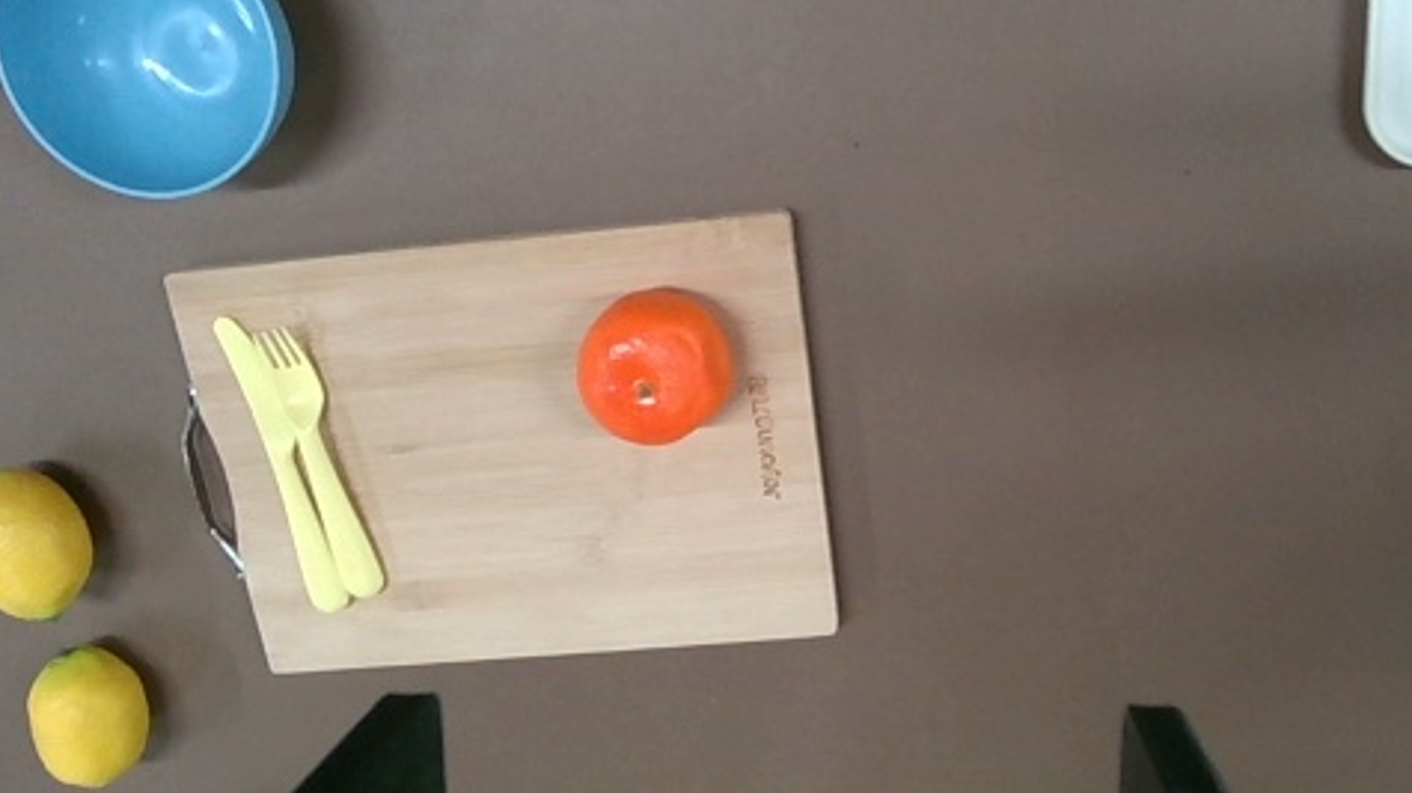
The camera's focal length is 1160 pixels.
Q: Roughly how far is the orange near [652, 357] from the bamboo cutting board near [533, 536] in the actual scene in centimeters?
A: 15.9
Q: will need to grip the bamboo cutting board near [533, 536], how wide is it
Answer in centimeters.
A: 32.3
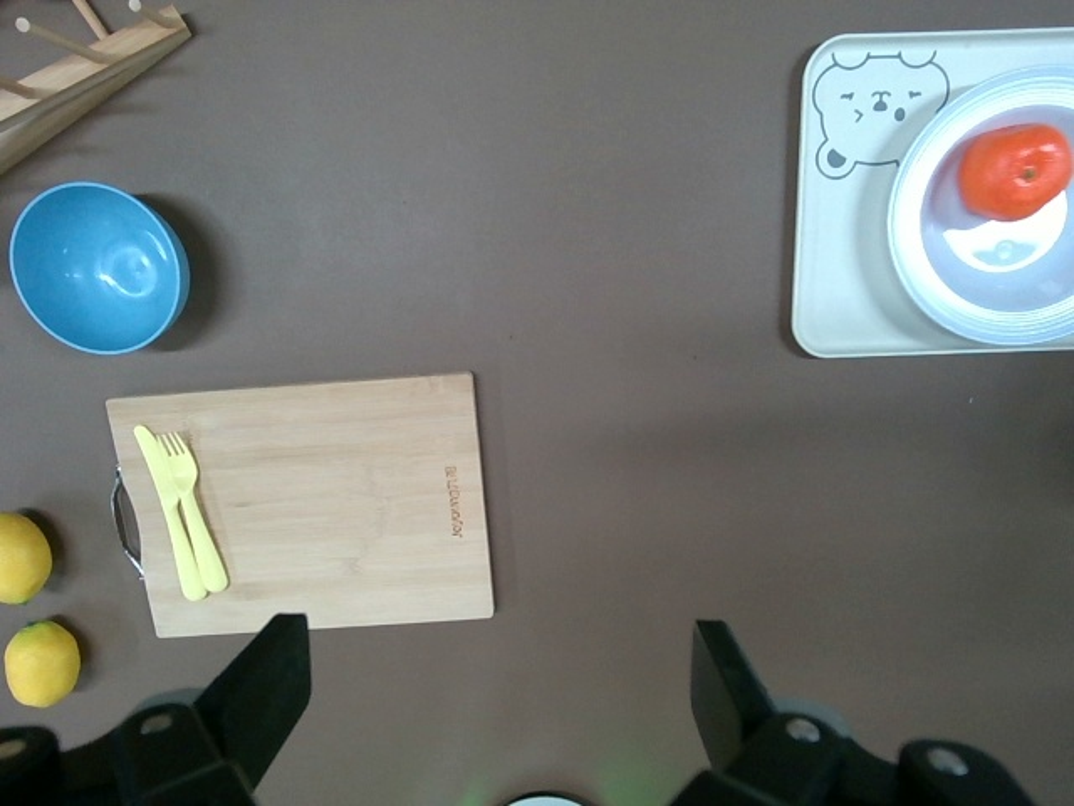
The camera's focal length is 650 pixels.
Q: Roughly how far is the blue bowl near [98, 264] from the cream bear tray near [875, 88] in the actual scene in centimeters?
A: 67.7
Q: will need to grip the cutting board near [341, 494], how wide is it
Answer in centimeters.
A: 22.3
